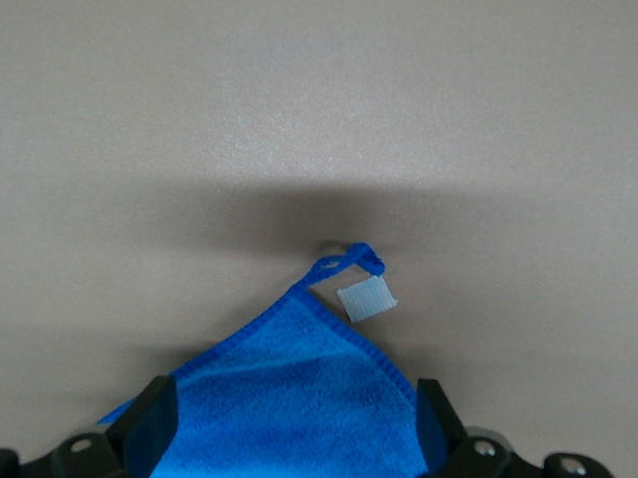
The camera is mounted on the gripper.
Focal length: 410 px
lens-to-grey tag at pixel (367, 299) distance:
0.185 m
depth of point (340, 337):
0.180 m
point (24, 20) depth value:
0.174 m
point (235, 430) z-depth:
0.189 m
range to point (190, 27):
0.173 m
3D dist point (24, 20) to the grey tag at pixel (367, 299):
0.189 m
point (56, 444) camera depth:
0.197 m
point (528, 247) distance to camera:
0.180 m
